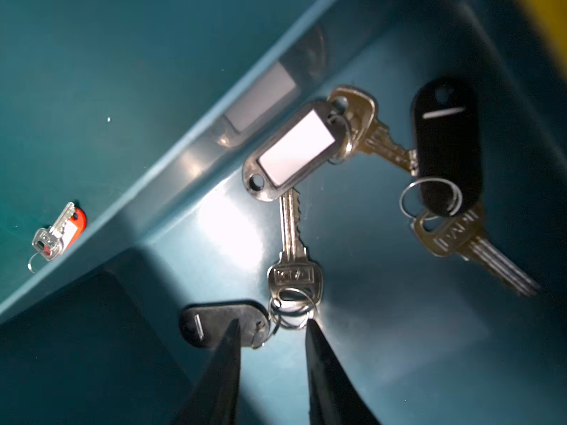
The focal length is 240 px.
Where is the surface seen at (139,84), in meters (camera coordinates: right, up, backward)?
(-0.110, 0.091, -0.170)

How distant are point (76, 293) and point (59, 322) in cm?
1.3

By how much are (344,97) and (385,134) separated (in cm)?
2.1

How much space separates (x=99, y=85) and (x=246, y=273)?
0.181 meters

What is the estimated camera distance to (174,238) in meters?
0.113

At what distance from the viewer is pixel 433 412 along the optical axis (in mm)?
117

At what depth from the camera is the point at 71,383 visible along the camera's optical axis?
0.085 m

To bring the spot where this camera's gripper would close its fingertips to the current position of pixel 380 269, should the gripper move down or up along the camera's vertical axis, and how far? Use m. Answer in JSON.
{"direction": "up", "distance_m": 0.024}

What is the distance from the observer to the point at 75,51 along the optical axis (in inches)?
6.60

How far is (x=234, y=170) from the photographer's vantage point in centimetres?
10.4

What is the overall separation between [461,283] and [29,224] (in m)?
0.300

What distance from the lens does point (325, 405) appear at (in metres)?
0.070

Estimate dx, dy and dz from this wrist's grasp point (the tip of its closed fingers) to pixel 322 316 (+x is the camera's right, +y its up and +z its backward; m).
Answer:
(0.024, 0.003, -0.017)

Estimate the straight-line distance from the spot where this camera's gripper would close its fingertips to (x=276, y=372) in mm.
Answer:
36

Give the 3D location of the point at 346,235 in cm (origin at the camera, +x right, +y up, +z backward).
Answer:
(2.7, -0.9, -10.6)

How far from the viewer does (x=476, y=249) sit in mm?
101

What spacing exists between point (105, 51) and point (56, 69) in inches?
1.71

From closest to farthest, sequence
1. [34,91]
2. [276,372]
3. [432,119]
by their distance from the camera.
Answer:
[432,119] → [276,372] → [34,91]

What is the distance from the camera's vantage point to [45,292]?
80mm

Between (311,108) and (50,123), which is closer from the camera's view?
(311,108)

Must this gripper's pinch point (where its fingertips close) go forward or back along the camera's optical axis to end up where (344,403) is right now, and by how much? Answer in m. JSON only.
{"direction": "back", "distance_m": 0.033}

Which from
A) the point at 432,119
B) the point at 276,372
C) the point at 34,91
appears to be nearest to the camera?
the point at 432,119

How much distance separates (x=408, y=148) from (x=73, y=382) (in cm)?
15.2

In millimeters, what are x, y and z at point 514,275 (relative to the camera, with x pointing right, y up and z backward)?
(91, -23, -102)

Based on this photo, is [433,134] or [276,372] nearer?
[433,134]

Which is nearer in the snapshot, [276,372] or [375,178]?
[375,178]

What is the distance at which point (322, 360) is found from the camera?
0.078m
